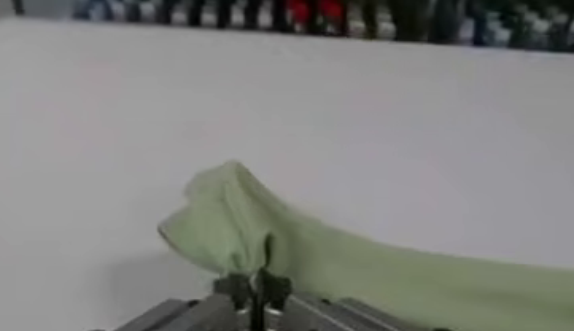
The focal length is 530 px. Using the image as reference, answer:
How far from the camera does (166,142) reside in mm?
383

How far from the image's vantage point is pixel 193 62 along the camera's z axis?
501mm

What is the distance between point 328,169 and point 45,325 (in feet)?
0.679

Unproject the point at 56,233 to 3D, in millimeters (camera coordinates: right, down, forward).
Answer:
(-136, 40, 295)

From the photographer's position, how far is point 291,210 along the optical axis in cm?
32.3

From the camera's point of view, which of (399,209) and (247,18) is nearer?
(399,209)

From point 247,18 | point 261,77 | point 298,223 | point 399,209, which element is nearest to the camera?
point 298,223

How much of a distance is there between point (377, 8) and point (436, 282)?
1217 millimetres

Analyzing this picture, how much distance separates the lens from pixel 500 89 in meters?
0.495

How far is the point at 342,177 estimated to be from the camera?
36.4cm

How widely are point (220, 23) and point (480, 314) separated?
116.4 cm

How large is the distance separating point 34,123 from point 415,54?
14.70 inches

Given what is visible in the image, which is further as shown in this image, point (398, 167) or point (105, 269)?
point (398, 167)

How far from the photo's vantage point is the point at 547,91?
1.635 ft

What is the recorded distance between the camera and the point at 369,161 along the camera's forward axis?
38.4 cm

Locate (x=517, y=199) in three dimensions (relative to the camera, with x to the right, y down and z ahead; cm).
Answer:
(14.7, 2.2, 36.0)

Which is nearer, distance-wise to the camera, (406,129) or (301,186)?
(301,186)

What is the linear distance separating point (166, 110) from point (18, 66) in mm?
174

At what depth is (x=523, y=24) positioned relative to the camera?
132.7 centimetres

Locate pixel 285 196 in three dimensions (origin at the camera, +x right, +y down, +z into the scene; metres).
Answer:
(-0.002, 0.020, 0.342)

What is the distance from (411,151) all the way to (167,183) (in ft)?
0.587

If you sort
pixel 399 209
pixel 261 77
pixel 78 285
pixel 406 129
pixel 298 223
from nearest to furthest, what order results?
1. pixel 78 285
2. pixel 298 223
3. pixel 399 209
4. pixel 406 129
5. pixel 261 77

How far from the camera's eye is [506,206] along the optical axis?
352 millimetres
